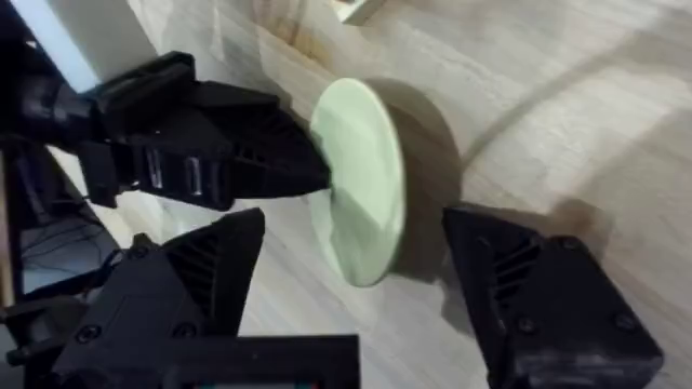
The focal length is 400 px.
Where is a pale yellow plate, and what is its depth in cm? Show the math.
Position in the image: (357, 210)
Edge pixels: (356, 80), (356, 285)
Span in the image = 285 - 80 = 205 px
Actual span ~ 11.2 cm
Distance from the camera = focal length * actual span / span in the image = 400 * 11.2 / 205 = 21.9 cm
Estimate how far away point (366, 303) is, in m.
0.264
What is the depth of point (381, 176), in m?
0.195
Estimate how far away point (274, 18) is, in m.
0.265
